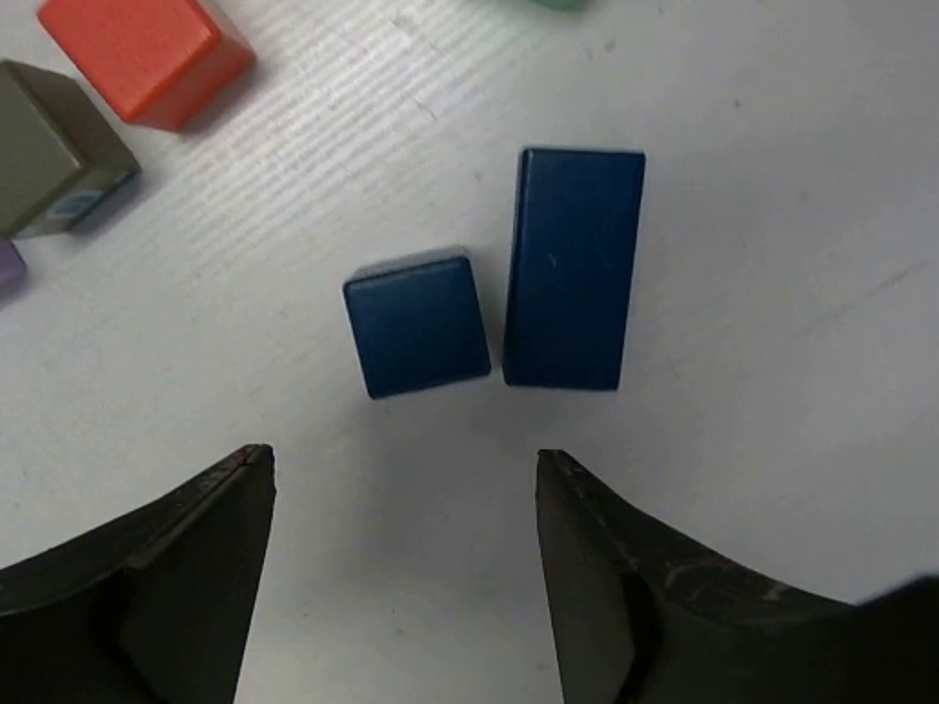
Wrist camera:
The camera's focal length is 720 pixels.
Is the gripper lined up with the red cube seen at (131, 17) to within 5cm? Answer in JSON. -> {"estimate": false}
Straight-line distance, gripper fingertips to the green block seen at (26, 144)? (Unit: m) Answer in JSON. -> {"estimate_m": 0.110}
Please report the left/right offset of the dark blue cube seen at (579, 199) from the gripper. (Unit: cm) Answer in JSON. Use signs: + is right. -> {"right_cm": 4.2}
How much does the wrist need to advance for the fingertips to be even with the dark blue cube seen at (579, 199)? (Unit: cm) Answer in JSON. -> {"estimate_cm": 6.2}
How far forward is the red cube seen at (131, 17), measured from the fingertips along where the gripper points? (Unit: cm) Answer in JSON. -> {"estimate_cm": 7.4}
